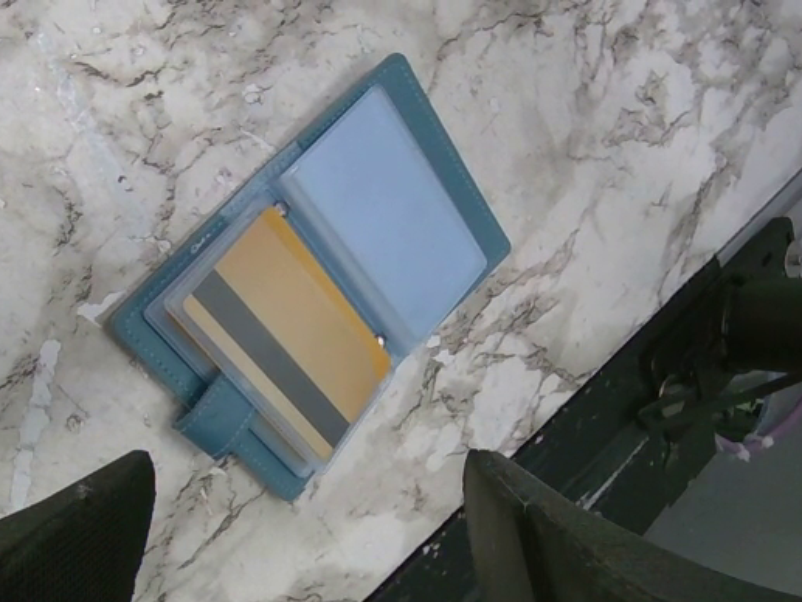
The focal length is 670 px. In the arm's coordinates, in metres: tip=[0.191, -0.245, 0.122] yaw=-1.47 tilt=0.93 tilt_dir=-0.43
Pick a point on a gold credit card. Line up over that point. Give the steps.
Gold credit card: at (269, 309)
Spot straight below the gripper: (141, 405)
Error right in the picture: about 0.043 m
Error up in the picture: about 0.034 m
Picture right, in the arm's axes = (cos(yaw), sin(yaw)) = (cos(-1.47), sin(-1.47)) = (0.101, -0.995)
Picture up, in the arm's axes = (-sin(yaw), cos(yaw)) = (0.995, 0.101)
Move = error right * picture right + error up * picture up = 0.043 * (0.101, -0.995) + 0.034 * (0.995, 0.101) = (0.038, -0.039) m
Target = tip + move = (0.191, -0.245) + (0.038, -0.039) = (0.229, -0.284) m
Distance to move = sqrt(0.038^2 + (-0.039)^2) = 0.054 m
Lined up already (within 0.02 m)? 0.054 >= 0.02, so no
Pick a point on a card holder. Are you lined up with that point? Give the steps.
Card holder: at (369, 186)
Spot straight below the gripper: (141, 405)
Error right in the picture: about 0.090 m
Error up in the picture: about 0.082 m
Picture right, in the arm's axes = (cos(yaw), sin(yaw)) = (cos(-1.47), sin(-1.47)) = (0.101, -0.995)
Picture up, in the arm's axes = (-sin(yaw), cos(yaw)) = (0.995, 0.101)
Move = error right * picture right + error up * picture up = 0.090 * (0.101, -0.995) + 0.082 * (0.995, 0.101) = (0.091, -0.081) m
Target = tip + move = (0.191, -0.245) + (0.091, -0.081) = (0.282, -0.326) m
Distance to move = sqrt(0.091^2 + (-0.081)^2) = 0.122 m
Lined up (within 0.02 m)? 0.122 >= 0.02, so no
